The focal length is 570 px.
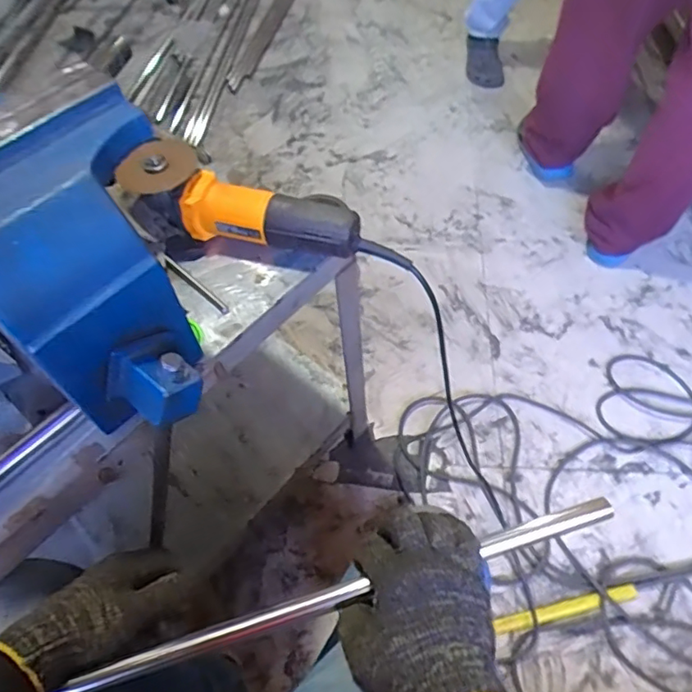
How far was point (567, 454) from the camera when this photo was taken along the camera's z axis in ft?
3.42

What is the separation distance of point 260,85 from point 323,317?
733mm

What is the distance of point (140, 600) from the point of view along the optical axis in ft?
1.55

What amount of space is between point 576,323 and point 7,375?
1039 millimetres

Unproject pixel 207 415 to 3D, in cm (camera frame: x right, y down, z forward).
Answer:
(-24.0, 11.9, 97.8)

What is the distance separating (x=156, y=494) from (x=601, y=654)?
2.418 ft

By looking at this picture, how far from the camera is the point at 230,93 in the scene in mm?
1547

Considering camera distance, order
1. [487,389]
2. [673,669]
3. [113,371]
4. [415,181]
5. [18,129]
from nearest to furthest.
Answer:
[18,129] < [113,371] < [673,669] < [487,389] < [415,181]

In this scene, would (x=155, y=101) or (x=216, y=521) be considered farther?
(x=155, y=101)

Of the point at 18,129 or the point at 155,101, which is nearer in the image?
the point at 18,129

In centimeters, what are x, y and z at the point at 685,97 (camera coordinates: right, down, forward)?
(59.8, -43.9, 100.0)

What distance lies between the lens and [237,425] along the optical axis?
973mm

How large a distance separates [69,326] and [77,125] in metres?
0.14

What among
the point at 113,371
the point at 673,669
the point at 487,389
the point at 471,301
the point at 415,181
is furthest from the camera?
the point at 415,181

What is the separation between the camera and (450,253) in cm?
131.2

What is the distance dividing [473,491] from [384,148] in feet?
2.99

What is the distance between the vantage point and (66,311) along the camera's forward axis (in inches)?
15.42

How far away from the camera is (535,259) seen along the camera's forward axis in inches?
50.83

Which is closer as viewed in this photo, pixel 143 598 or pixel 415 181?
pixel 143 598

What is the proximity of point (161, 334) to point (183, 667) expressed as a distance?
0.44 m

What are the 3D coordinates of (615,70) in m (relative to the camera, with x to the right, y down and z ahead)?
(0.546, -0.558, 1.151)

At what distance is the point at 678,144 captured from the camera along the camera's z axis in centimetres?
106.0

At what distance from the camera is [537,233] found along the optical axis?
132.9cm
